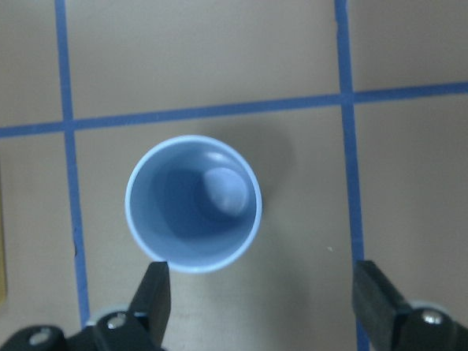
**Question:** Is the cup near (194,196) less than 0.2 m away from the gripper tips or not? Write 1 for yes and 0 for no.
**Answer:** 1

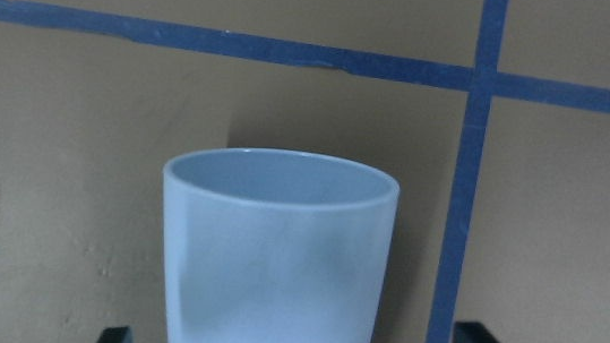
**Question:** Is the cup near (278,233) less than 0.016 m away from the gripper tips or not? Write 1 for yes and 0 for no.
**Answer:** 0

